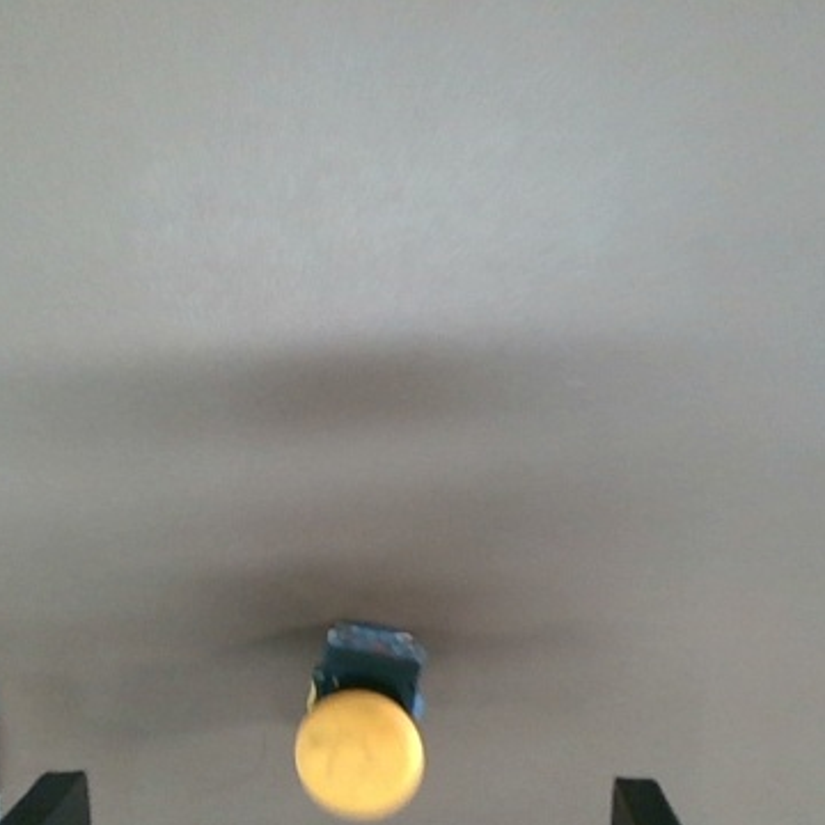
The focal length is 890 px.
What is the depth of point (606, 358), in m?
0.320
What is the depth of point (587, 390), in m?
0.322
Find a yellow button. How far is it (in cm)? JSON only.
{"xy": [358, 748], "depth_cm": 26.5}
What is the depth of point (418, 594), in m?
0.335
